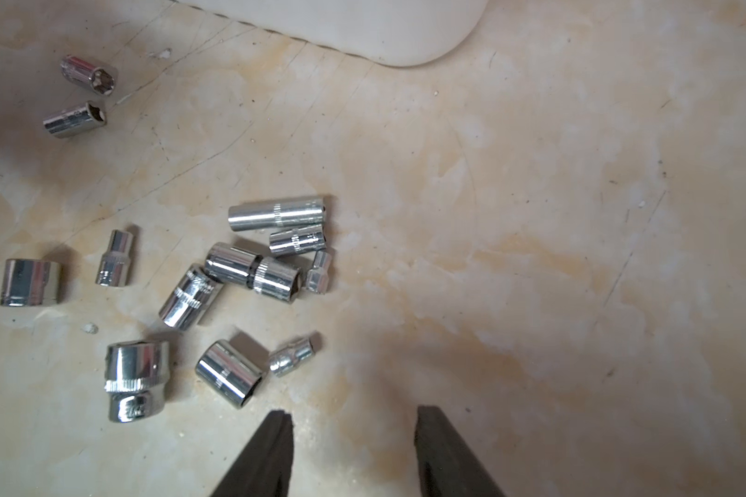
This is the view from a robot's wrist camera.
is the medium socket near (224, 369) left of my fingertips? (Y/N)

Y.

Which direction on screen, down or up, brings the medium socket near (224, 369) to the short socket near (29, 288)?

up

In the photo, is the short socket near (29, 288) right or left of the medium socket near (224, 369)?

left

